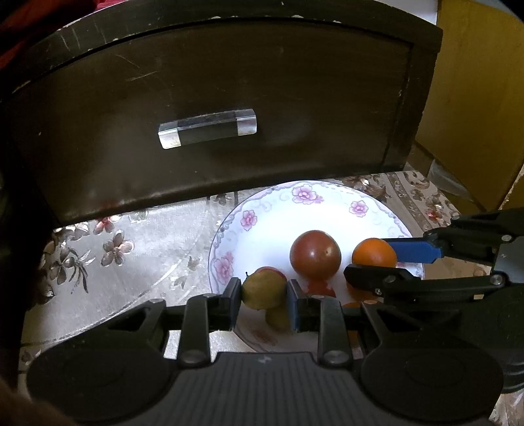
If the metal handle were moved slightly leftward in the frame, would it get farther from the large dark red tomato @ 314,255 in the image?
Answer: yes
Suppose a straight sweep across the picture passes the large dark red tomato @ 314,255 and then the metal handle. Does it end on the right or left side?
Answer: left
